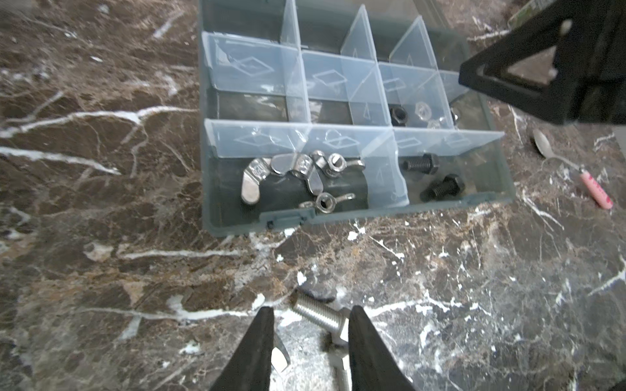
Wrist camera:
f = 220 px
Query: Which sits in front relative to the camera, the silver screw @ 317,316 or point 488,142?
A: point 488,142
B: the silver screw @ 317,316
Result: B
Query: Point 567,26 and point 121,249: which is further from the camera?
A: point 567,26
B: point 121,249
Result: B
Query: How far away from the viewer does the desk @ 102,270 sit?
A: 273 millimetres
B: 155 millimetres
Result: B
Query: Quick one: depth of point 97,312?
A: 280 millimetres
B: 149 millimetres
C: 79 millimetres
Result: B
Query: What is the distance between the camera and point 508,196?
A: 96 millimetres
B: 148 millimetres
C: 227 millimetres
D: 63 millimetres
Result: C
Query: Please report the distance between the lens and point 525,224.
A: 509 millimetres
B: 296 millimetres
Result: B
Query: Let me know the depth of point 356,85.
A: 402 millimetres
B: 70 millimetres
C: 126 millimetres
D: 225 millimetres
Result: D
